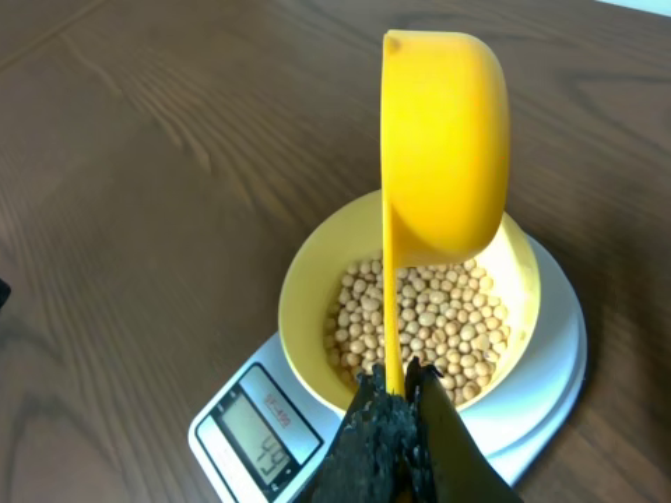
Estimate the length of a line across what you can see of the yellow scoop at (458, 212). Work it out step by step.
Real span ≈ 2.9 cm
Edge pixels: (383, 212), (502, 212)
Span in pixels = 502 - 383 = 119 px
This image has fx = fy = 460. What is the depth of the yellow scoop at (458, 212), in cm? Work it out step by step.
Depth = focal length × real span / span in pixels = 460 × 2.9 / 119 = 11.2 cm
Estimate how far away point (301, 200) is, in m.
0.364
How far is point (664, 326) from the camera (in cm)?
24.5
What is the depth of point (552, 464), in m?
0.224
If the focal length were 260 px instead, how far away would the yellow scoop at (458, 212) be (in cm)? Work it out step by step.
Depth = focal length × real span / span in pixels = 260 × 2.9 / 119 = 6.3 cm
